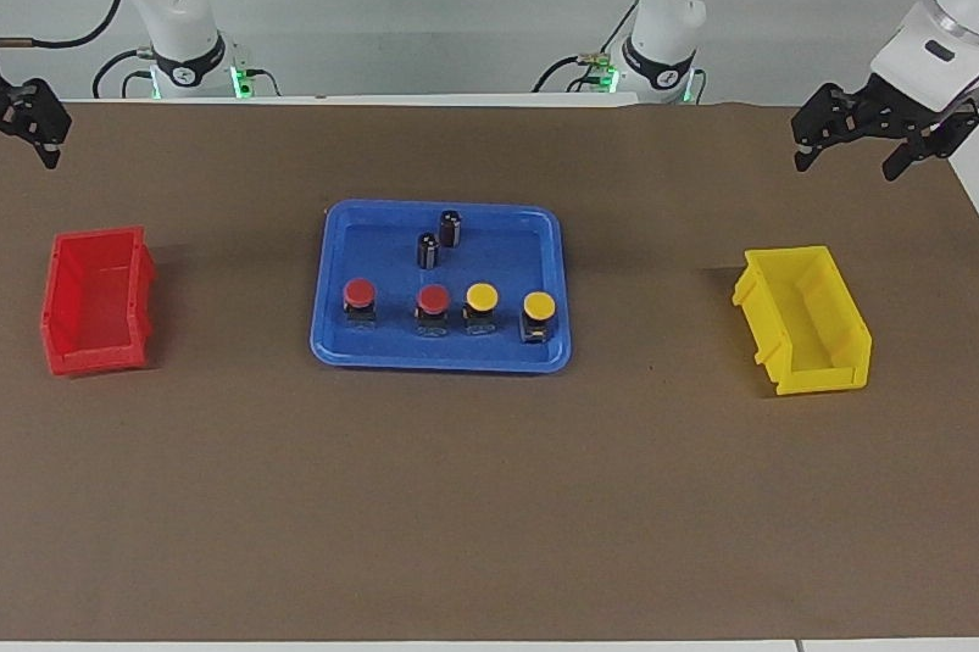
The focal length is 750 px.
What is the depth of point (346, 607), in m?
0.797
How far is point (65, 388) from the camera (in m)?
0.939
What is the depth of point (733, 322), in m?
1.005
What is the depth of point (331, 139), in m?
1.192
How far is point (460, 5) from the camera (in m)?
1.845
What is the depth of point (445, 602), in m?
0.801
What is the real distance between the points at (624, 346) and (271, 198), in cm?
55.0
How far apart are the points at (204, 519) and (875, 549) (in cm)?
75.9
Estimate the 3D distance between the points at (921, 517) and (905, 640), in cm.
14.3
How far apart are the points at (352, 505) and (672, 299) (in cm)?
50.9
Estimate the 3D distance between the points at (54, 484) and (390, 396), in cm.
40.4
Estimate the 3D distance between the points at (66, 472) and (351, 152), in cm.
59.5
